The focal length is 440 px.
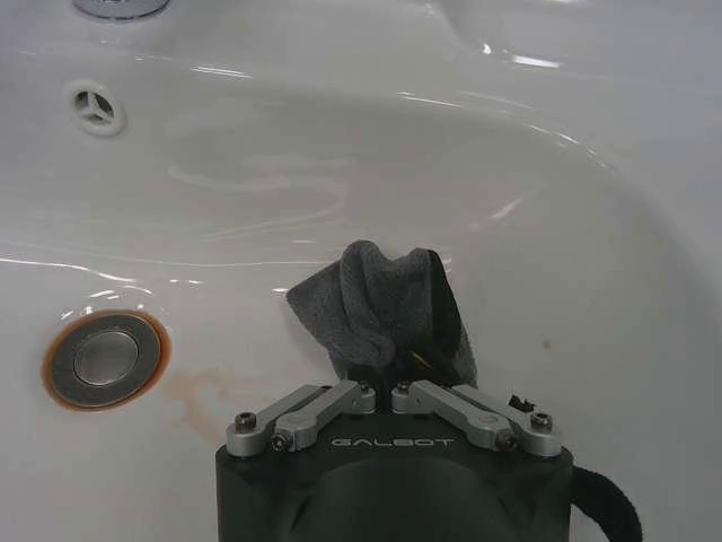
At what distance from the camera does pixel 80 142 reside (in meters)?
0.228

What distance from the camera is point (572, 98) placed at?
219mm

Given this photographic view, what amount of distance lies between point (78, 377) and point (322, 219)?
161 mm

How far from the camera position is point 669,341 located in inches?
6.39

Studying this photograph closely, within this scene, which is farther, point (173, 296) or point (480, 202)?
point (173, 296)

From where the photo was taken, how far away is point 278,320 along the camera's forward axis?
25.5 centimetres

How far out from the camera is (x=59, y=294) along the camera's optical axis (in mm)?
261

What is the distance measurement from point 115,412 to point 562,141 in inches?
10.37

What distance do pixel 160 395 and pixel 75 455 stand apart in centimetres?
4.7

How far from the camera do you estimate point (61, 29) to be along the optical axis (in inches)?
8.52

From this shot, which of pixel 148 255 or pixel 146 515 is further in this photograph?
pixel 148 255

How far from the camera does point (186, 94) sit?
214mm

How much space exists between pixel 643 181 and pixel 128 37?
0.253 metres

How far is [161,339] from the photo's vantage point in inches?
10.12

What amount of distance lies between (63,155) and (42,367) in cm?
11.8

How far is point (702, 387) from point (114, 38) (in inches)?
11.52

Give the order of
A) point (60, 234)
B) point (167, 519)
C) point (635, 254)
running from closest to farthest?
point (635, 254)
point (167, 519)
point (60, 234)

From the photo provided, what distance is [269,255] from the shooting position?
258 mm

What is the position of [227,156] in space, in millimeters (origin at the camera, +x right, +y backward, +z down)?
(-67, -230, -62)

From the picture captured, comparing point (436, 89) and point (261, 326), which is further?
point (261, 326)

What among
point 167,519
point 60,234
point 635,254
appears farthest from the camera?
point 60,234

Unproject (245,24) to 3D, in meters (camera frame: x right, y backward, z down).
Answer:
(-0.058, -0.233, -0.134)

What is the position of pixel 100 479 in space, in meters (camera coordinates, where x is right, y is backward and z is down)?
(-0.124, -0.215, 0.100)
